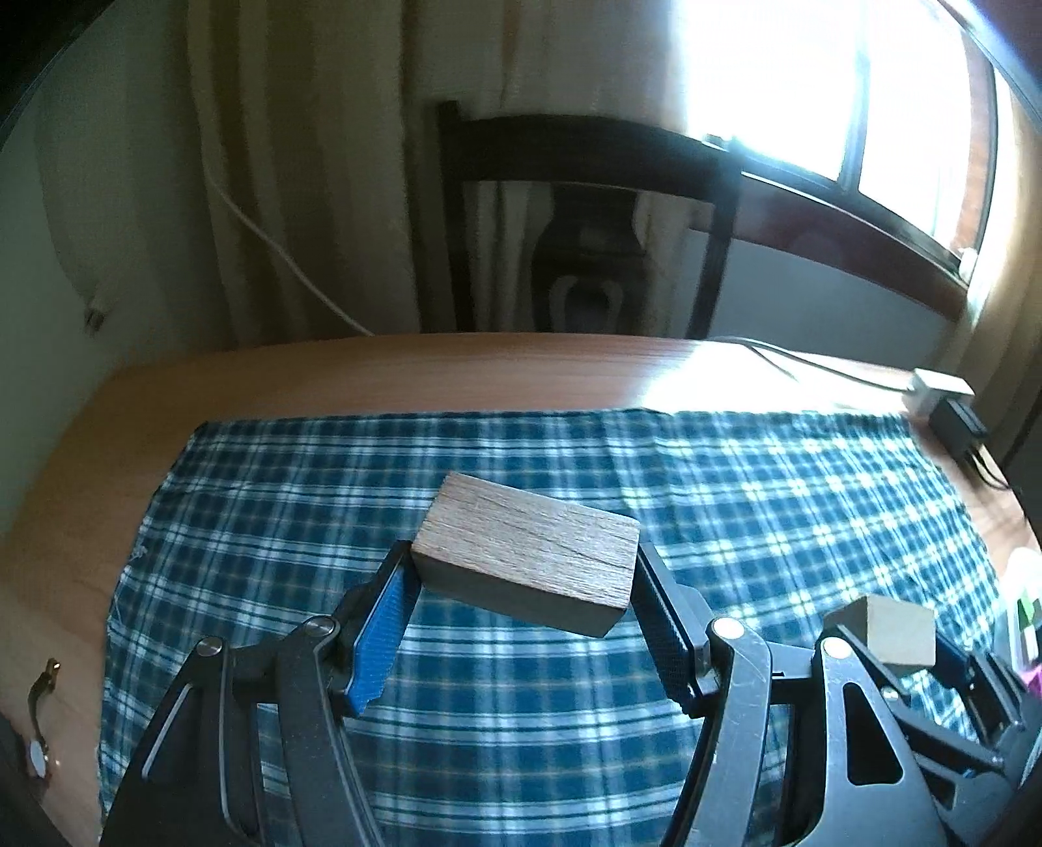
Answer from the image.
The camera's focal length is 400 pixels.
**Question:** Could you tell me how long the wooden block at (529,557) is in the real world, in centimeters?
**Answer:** 6.0 centimeters end to end.

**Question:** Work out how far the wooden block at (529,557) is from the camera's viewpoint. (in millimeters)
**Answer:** 104 millimeters from the camera.

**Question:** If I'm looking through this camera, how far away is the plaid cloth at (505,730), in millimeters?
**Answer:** I'd say 125 millimeters.

